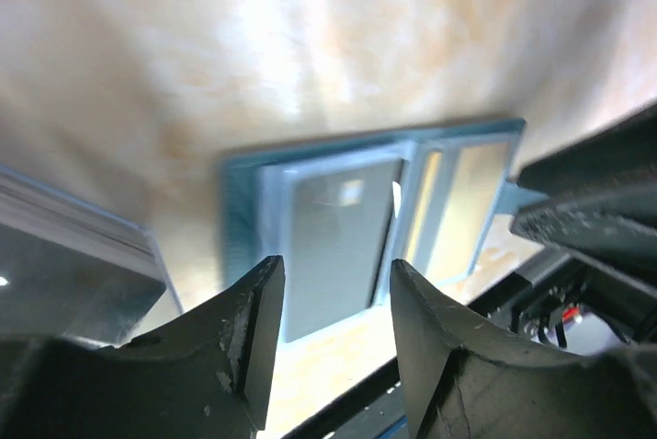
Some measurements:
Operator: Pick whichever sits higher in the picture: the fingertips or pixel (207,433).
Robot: the fingertips
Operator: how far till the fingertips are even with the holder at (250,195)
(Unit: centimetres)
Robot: 1.9
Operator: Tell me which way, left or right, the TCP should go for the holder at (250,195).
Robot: left
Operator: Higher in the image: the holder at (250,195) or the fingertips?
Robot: the holder at (250,195)
